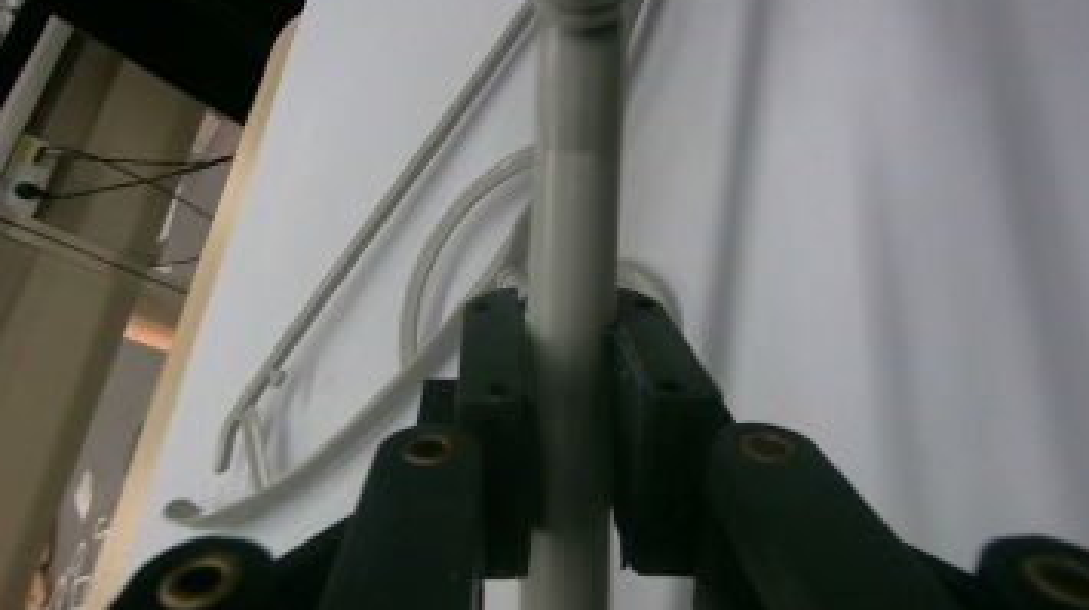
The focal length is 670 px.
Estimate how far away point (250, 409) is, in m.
0.350
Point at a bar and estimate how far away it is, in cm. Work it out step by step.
Pixel: (569, 237)
Edge pixels: (529, 296), (612, 297)
Apparent span = √((612 − 529)² + (297 − 296)²) = 83 px
Real span ≈ 1.2 cm
Depth = focal length × real span ÷ apparent span = 670 × 1.2 ÷ 83 = 9.7 cm
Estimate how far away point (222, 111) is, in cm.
140.0
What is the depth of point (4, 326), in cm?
136.9
